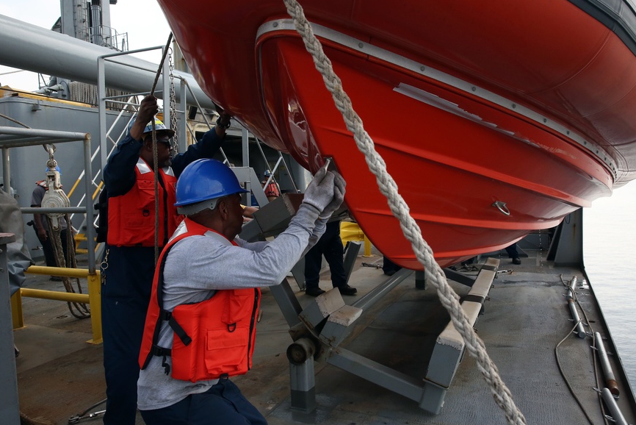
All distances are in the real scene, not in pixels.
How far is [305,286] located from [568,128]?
2.88 meters

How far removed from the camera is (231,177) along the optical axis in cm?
148

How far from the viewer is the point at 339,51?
1755 millimetres

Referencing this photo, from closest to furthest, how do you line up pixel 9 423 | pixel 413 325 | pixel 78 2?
pixel 9 423, pixel 413 325, pixel 78 2

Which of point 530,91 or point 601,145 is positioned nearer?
point 530,91

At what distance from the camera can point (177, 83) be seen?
5.19 metres

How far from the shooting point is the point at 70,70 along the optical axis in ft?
11.8

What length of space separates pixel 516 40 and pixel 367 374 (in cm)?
157

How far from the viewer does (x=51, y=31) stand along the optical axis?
3.40m

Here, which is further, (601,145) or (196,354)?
(601,145)

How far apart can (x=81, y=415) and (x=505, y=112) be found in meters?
2.41

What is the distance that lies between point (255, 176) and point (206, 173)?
7.67 ft

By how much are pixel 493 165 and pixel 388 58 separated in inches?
32.2

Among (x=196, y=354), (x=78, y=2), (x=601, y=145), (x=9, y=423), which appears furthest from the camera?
(x=78, y=2)

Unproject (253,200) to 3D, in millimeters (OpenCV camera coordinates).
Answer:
(-916, -174, 6724)

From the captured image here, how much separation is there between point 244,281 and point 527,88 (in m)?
1.48

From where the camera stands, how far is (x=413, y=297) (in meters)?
4.42

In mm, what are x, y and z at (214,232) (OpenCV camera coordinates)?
(-308, 60, 1411)

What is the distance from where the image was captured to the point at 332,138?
1.84 metres

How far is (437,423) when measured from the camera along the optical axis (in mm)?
2115

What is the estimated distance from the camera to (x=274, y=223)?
2.32 meters

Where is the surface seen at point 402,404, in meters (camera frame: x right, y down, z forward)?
(0.42, 0.94, 2.31)

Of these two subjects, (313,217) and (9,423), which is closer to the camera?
(313,217)
